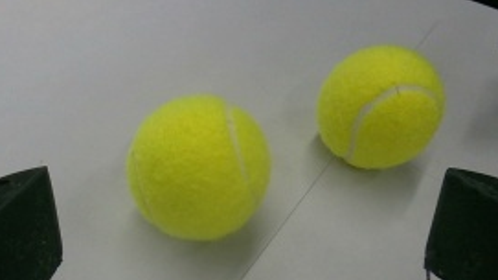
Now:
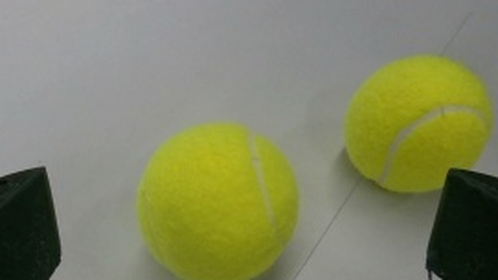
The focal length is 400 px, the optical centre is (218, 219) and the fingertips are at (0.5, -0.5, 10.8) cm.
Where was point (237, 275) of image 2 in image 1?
[215, 224]
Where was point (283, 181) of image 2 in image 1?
[255, 143]
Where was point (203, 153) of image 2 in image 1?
[184, 115]
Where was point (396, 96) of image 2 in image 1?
[358, 78]
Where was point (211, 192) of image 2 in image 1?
[190, 147]
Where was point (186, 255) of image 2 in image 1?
[169, 203]
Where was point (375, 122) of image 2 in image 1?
[340, 101]
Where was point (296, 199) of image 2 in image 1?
[267, 162]
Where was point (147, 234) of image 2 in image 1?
[136, 191]
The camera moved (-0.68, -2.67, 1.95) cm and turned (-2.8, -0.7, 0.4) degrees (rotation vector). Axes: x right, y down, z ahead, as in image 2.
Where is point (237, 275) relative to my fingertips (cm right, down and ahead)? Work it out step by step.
In image 1: (215, 224)
Lens distortion: small
Corrected for the turn = (215, 224) rotated by (2.8, 0.7, -0.4) degrees = (220, 204)
Shift in y = 204 − 275 = -71 px
Pixels from centre = 204 − 219 = -15 px
Depth = (focal length × move down − pixels from centre × move ahead) / shift = (400 × (-2.67) − (-15) × 1.95) / (-71) = (-1068 − (-29.25)) / (-71) = -1038.75 / (-71) = 14.6 cm
Right of the camera = (x − centre x) × depth / focal length = (237 − 218) × 14.6 / 400 = 0.7 cm
Down from the camera = (y − centre y) × depth / focal length = (275 − 219) × 14.6 / 400 = 2.0 cm
Offset = (right, down, depth) − fingertips = (0.7, 2.0, 14.6) − (0.5, -0.5, 10.8) = (0.2, 2.5, 3.8) cm
Would closing now pinch that exact spot? no
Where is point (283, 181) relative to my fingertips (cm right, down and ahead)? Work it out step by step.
In image 1: (255, 143)
Lens distortion: small
Corrected for the turn = (255, 143) rotated by (2.8, 0.7, -0.4) degrees = (260, 122)
Shift in y = 122 − 181 = -59 px
Pixels from centre = 122 − 219 = -97 px
Depth = (focal length × move down − pixels from centre × move ahead) / shift = (400 × (-2.67) − (-97) × 1.95) / (-59) = (-1068 − (-189.15)) / (-59) = -878.85 / (-59) = 14.9 cm
Right of the camera = (x − centre x) × depth / focal length = (283 − 218) × 14.9 / 400 = 2.4 cm
Down from the camera = (y − centre y) × depth / focal length = (181 − 219) × 14.9 / 400 = -1.4 cm
Offset = (right, down, depth) − fingertips = (2.4, -1.4, 14.9) − (0.5, -0.5, 10.8) = (1.9, -0.9, 4.1) cm
Would closing now pinch that exact spot? no
